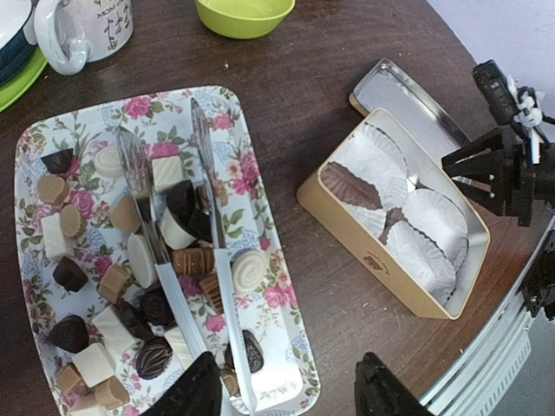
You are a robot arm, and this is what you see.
Pick the farther one: the point at column 374, row 126 or the point at column 529, row 132. -> point at column 374, row 126
How far into the scene is the point at column 265, row 253, counting from the camera (meters)? -> 0.237
Work out how far the point at column 308, row 282 is from the camera's viewpoint. Give it in meters. -> 0.247
Depth reading at the point at column 306, row 403 (meters)? -> 0.206
Straight-line distance, the point at column 308, row 282 to the point at column 306, row 403 (meters)? -> 0.105
Distance of the point at column 413, row 26 relative to the point at column 470, row 157 (meters)? -> 0.316
Verify: the point at column 470, row 157 has smaller depth from the camera than the point at column 413, row 26. -> yes
